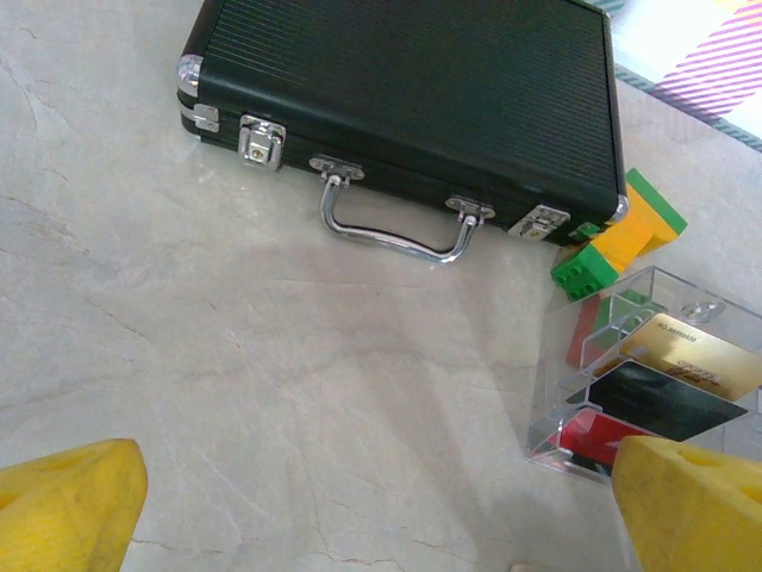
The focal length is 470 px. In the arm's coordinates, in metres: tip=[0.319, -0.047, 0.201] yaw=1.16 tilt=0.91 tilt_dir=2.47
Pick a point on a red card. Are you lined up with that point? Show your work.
Red card: pixel (591, 434)
Where the gripper would land if lowered straight down: (268, 481)
Error right in the picture ≈ 0.180 m
Error up in the picture ≈ 0.024 m
Picture right, in the arm's axes = (cos(yaw), sin(yaw)) = (cos(1.16), sin(1.16)) = (0.399, 0.917)
Picture up, in the arm's axes = (-sin(yaw), cos(yaw)) = (-0.917, 0.399)
Move = error right × picture right + error up × picture up = 0.180 × (0.399, 0.917) + 0.024 × (-0.917, 0.399) = (0.050, 0.175) m
Goal = tip + move = (0.319, -0.047) + (0.050, 0.175) = (0.369, 0.128) m
Length of the move = √(0.050² + 0.175²) = 0.182 m
Lined up (within 0.02 m)? 0.182 ≥ 0.02, so no
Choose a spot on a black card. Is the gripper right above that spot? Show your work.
Black card: pixel (655, 398)
Where the gripper would land if lowered straight down: (268, 481)
Error right in the picture ≈ 0.210 m
Error up in the picture ≈ 0.043 m
Picture right, in the arm's axes = (cos(yaw), sin(yaw)) = (cos(1.16), sin(1.16)) = (0.399, 0.917)
Picture up, in the arm's axes = (-sin(yaw), cos(yaw)) = (-0.917, 0.399)
Move = error right × picture right + error up × picture up = 0.210 × (0.399, 0.917) + 0.043 × (-0.917, 0.399) = (0.044, 0.210) m
Goal = tip + move = (0.319, -0.047) + (0.044, 0.210) = (0.363, 0.163) m
Length of the move = √(0.044² + 0.210²) = 0.215 m
Lined up (within 0.02 m)? 0.215 ≥ 0.02, so no
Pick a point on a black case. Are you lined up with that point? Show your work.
Black case: pixel (405, 84)
Where the gripper would land if lowered straight down: (268, 481)
Error right in the picture ≈ 0.055 m
Error up in the picture ≈ 0.226 m
Picture right, in the arm's axes = (cos(yaw), sin(yaw)) = (cos(1.16), sin(1.16)) = (0.399, 0.917)
Picture up, in the arm's axes = (-sin(yaw), cos(yaw)) = (-0.917, 0.399)
Move = error right × picture right + error up × picture up = 0.055 × (0.399, 0.917) + 0.226 × (-0.917, 0.399) = (-0.185, 0.141) m
Goal = tip + move = (0.319, -0.047) + (-0.185, 0.141) = (0.134, 0.094) m
Length of the move = √((-0.185)² + 0.141²) = 0.233 m
Lined up (within 0.02 m)? 0.233 ≥ 0.02, so no
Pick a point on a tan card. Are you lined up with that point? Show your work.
Tan card: pixel (691, 358)
Where the gripper would land if lowered straight down: (268, 481)
Error right in the picture ≈ 0.216 m
Error up in the picture ≈ 0.062 m
Picture right, in the arm's axes = (cos(yaw), sin(yaw)) = (cos(1.16), sin(1.16)) = (0.399, 0.917)
Picture up, in the arm's axes = (-sin(yaw), cos(yaw)) = (-0.917, 0.399)
Move = error right × picture right + error up × picture up = 0.216 × (0.399, 0.917) + 0.062 × (-0.917, 0.399) = (0.029, 0.223) m
Goal = tip + move = (0.319, -0.047) + (0.029, 0.223) = (0.348, 0.176) m
Length of the move = √(0.029² + 0.223²) = 0.225 m
Lined up (within 0.02 m)? 0.225 ≥ 0.02, so no
